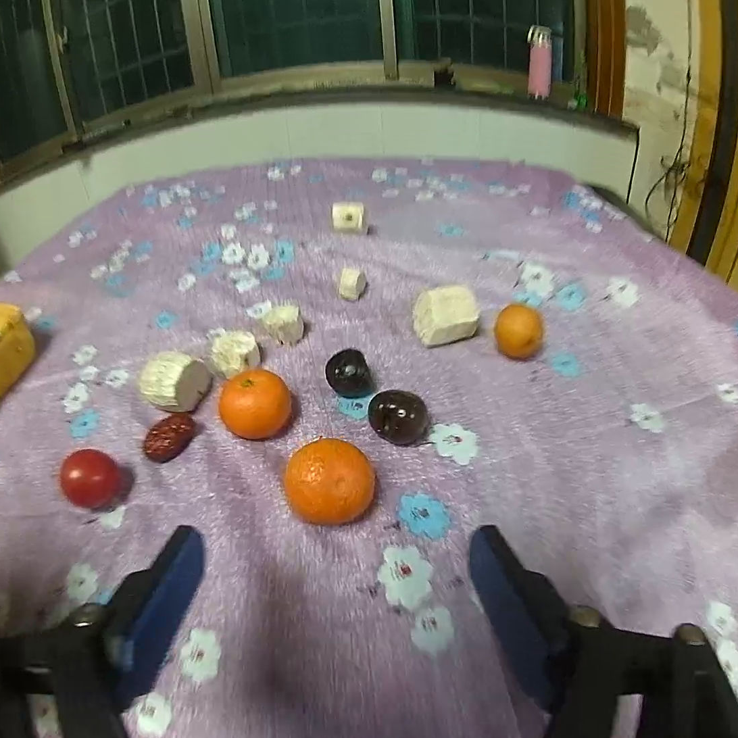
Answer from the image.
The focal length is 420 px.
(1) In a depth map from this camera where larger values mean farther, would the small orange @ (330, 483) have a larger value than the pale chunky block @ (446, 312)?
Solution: no
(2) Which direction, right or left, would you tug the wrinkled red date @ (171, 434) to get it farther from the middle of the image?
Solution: left
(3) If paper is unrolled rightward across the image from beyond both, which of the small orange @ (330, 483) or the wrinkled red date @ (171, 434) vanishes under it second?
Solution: the small orange
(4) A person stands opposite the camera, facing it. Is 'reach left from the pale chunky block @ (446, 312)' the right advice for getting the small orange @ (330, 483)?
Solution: no
